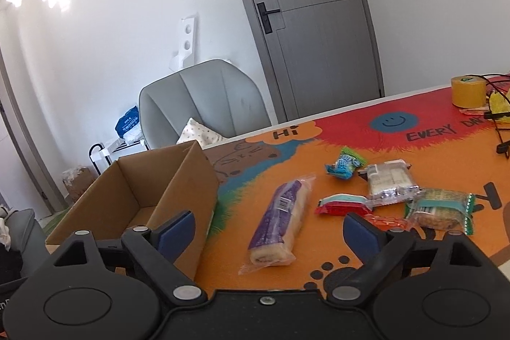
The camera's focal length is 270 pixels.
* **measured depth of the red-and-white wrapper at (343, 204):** 11.6 inches
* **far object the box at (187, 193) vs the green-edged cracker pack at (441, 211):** The box
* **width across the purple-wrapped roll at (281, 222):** 1.7 inches
